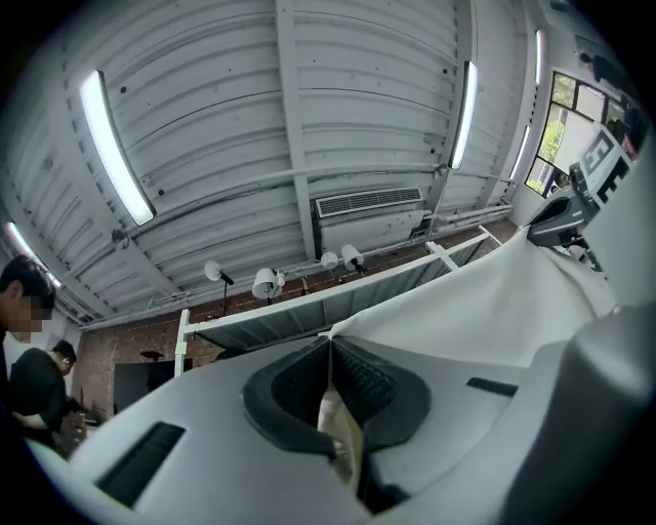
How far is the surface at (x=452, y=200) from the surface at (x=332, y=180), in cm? I get 222cm.
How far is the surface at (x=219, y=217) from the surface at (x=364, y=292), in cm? I get 147cm.
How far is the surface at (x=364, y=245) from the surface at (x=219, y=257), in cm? I get 170cm.
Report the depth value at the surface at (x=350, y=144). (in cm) About 120cm from the camera.
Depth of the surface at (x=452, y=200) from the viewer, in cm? It's about 214cm away.
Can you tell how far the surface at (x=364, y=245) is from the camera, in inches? 70in from the camera.
